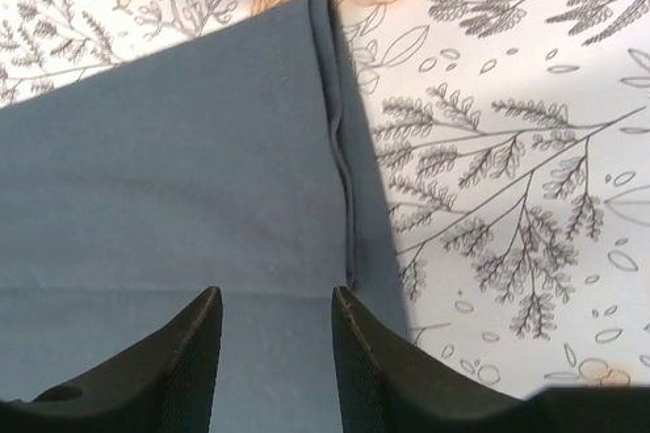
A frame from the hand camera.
### The floral cloth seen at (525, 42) sits on which side of the fingers, left or right?
right

### In this picture, how far from the camera is the floral cloth in centimeters? A rough figure will do. Number only.
18

